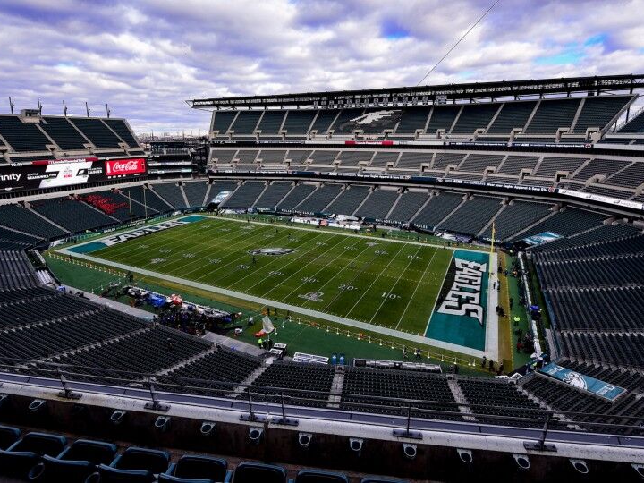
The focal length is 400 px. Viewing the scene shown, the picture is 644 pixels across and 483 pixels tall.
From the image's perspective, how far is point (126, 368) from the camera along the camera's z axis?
2030 centimetres

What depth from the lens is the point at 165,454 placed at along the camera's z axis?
6.66 metres

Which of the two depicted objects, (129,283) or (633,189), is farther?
(633,189)

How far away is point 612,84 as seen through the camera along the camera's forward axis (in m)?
57.4

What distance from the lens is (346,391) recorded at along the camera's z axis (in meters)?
18.9

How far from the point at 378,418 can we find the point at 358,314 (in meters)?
24.4

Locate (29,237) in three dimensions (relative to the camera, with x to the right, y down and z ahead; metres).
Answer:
(-36.76, -0.51, 49.53)

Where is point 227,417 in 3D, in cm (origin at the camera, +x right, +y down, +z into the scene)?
(-172, 320, 722)

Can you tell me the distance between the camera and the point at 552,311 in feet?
99.2

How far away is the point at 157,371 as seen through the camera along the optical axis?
67.7 ft

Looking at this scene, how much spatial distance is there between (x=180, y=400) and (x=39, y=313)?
83.3 ft

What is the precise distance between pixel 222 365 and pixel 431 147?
200 ft

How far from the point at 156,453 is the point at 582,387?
21.1m

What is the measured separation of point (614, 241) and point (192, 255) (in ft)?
144

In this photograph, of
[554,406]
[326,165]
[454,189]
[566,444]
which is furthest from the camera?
[326,165]

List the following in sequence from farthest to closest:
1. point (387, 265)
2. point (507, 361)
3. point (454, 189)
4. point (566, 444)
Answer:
1. point (454, 189)
2. point (387, 265)
3. point (507, 361)
4. point (566, 444)

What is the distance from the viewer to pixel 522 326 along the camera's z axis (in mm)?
29866

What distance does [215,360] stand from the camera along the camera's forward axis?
22481 millimetres

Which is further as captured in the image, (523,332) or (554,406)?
(523,332)

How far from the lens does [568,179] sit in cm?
5377

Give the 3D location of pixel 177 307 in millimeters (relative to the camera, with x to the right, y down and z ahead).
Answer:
(-11255, 5117, 30800)

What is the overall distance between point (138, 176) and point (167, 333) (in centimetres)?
5534
